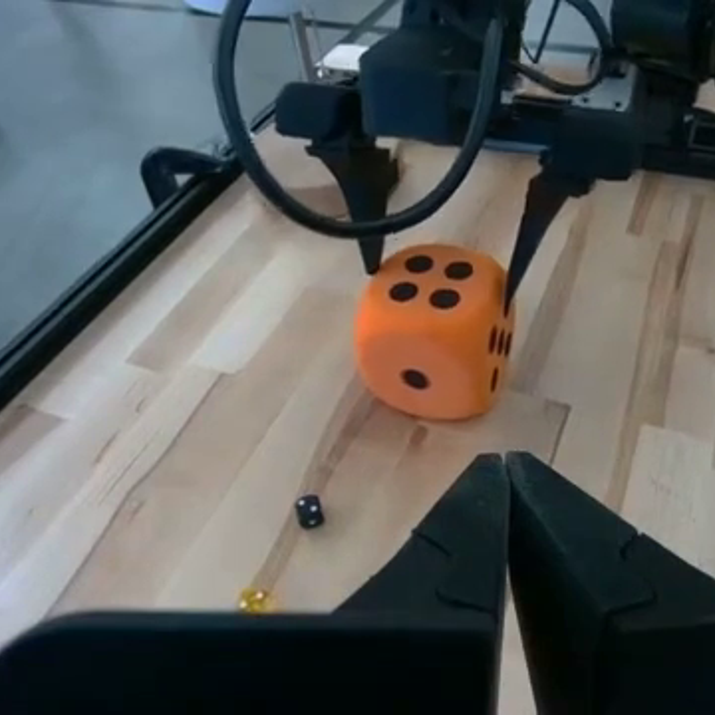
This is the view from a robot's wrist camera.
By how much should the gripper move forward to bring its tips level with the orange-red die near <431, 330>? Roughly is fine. In the pointing direction, the distance still to close between the jaws and the orange-red die near <431, 330> is 9 in.
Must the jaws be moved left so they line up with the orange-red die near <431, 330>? yes
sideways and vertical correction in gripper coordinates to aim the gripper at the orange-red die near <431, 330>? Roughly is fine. To center the orange-red die near <431, 330> on the tool axis, the gripper moves 1 in left and 2 in down.
